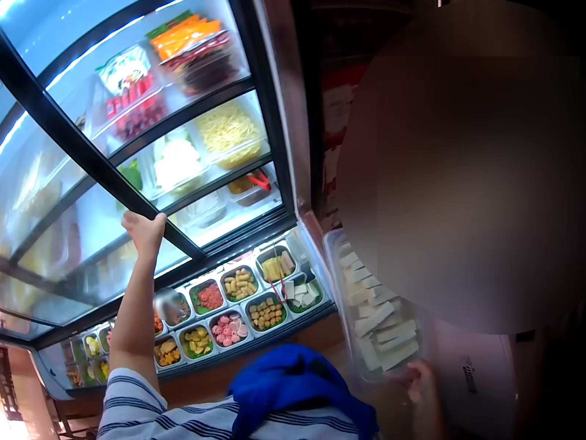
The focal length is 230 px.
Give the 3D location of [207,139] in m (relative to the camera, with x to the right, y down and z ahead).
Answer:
(-0.217, -0.217, 0.540)

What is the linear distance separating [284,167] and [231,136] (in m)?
0.157

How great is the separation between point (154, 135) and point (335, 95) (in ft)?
1.488

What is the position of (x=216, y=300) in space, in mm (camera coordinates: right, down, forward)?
(-333, 358, 917)

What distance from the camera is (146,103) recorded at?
321 millimetres

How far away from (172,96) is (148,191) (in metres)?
0.235

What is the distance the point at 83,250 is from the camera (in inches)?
19.38

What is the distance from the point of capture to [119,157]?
13.04 inches

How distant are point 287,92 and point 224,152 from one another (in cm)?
21.5

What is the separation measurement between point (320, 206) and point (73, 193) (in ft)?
2.554

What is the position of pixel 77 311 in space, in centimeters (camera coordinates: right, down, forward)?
(-91.2, 39.8, 57.8)

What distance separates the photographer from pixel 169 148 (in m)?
0.568

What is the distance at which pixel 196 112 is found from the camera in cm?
38.9

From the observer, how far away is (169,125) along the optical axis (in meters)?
0.371

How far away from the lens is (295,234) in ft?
3.108

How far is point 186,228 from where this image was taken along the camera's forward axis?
0.718 meters

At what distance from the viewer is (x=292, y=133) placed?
45.1 centimetres
